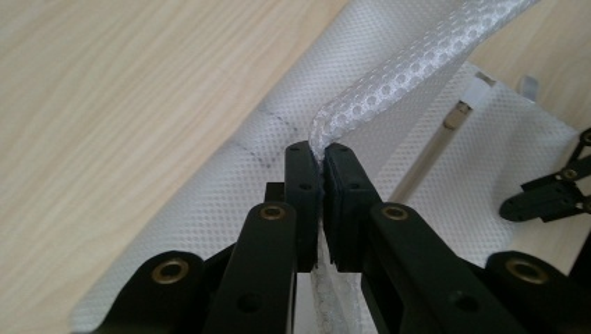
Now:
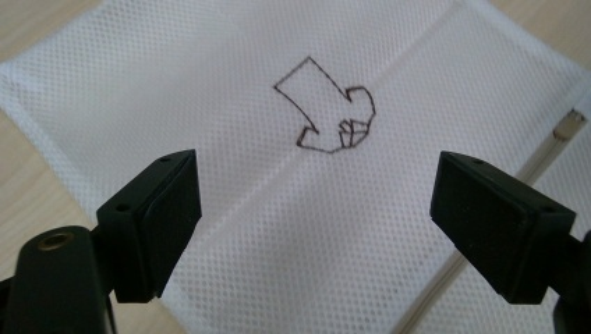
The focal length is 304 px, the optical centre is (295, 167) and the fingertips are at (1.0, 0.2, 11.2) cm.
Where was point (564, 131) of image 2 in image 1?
[452, 122]
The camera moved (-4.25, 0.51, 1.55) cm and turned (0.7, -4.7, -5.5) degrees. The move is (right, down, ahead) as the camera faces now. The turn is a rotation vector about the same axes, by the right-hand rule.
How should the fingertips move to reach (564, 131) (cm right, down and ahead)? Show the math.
Match in image 1: (452, 122)
Lens distortion: small
Corrected for the turn = (452, 122) rotated by (-0.7, 4.7, 5.5) degrees = (488, 141)
Shift in x = 488 - 564 = -76 px
Pixels from centre = 488 - 295 = 193 px
Depth = (focal length × move right - pixels from centre × move ahead) / shift = (304 × (-4.25) - 193 × 1.55) / (-76) = (-1292 - 299.15) / (-76) = -1591.15 / (-76) = 20.9 cm
Right of the camera ≈ 18.7 cm
Down from the camera ≈ -2.5 cm
Offset = (right, down, depth) - fingertips = (18.7, -2.5, 20.9) - (1.0, 0.2, 11.2) = (17.7, -2.7, 9.7) cm
Between the fingers? no
